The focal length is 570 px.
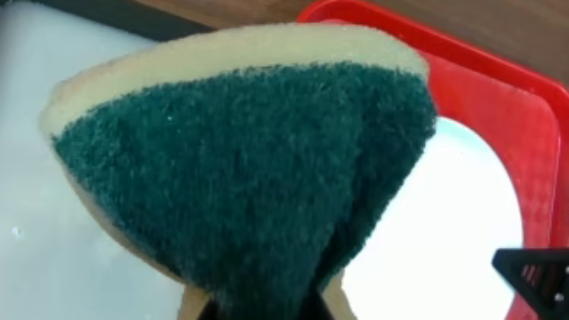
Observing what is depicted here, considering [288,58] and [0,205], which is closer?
[288,58]

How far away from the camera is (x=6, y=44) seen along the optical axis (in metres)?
0.305

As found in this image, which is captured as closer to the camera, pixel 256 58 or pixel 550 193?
pixel 256 58

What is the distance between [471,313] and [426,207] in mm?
91

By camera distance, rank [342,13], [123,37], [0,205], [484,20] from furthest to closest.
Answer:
[484,20]
[342,13]
[123,37]
[0,205]

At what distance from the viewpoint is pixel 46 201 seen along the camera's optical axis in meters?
0.316

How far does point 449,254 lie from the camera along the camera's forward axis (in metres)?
0.443

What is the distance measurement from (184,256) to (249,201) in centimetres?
1.2

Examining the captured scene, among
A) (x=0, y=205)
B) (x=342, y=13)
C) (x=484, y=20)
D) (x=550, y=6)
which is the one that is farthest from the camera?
(x=550, y=6)

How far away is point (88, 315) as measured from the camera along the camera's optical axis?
326 millimetres

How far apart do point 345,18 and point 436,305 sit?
0.223 meters

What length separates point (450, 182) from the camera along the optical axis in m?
0.443

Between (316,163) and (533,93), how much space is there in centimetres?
46.8

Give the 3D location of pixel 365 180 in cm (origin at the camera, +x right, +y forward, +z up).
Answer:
(1.1, 8.2, -0.3)

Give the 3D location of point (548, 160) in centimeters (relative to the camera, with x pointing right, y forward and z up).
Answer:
(22.9, 49.9, 0.1)

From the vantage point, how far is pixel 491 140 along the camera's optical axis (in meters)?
0.468

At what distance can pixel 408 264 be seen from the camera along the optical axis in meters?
0.426

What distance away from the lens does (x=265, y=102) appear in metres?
0.074

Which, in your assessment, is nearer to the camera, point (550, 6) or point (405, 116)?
point (405, 116)

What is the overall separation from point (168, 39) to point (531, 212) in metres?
0.336

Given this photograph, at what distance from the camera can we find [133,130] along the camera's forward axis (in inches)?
2.92

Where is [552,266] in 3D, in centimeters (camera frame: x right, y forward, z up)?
(18.8, 41.0, -7.5)

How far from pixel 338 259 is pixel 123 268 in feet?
0.901
